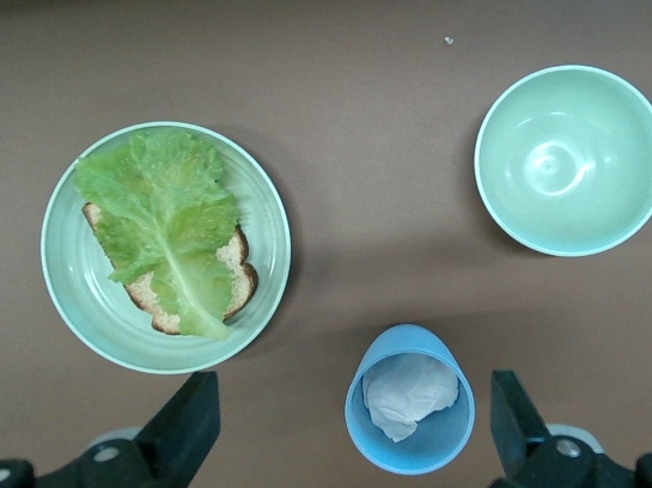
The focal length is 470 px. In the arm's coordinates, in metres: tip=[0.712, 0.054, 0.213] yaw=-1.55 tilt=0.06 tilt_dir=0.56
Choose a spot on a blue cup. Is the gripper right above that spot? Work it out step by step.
Blue cup: pixel (442, 434)
Going straight down, the gripper lands at: (382, 272)
Offset right in the image ≈ 0.041 m
Offset up in the image ≈ -0.100 m
Image right, in the arm's axes = (cos(yaw), sin(yaw)) = (cos(-1.55), sin(-1.55)) = (0.021, -1.000)
Image up, in the arm's axes = (-sin(yaw), cos(yaw)) = (1.000, 0.021)
Move = offset right × image right + offset up × image up = 0.041 × (0.021, -1.000) + (-0.100) × (1.000, 0.021) = (-0.099, -0.043) m
Goal = tip + move = (0.712, 0.054) + (-0.099, -0.043) = (0.613, 0.011) m
Length of the move = √((-0.099)² + (-0.043)²) = 0.108 m
Lined up (within 0.02 m)? 0.108 ≥ 0.02, so no
